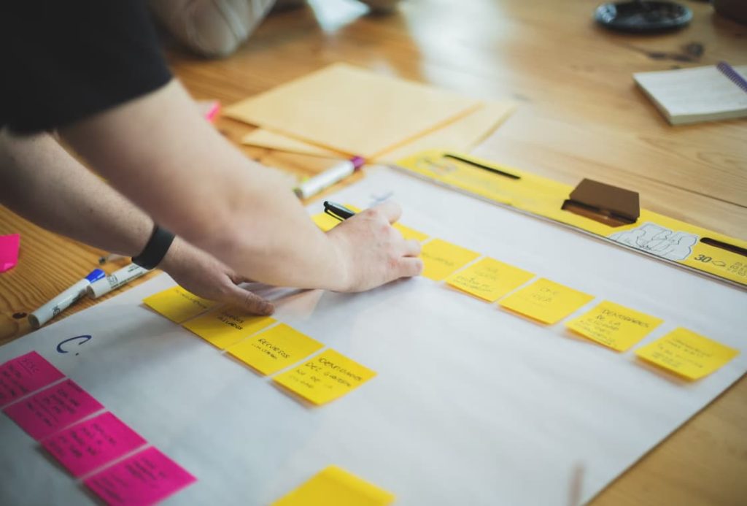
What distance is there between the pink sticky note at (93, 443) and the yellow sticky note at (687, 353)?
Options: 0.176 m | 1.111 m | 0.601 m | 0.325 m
0.601 m
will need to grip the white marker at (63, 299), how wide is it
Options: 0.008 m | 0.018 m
0.018 m
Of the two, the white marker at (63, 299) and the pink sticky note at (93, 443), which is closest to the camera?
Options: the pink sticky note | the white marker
the pink sticky note
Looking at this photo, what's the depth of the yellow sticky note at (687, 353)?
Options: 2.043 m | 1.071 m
1.071 m
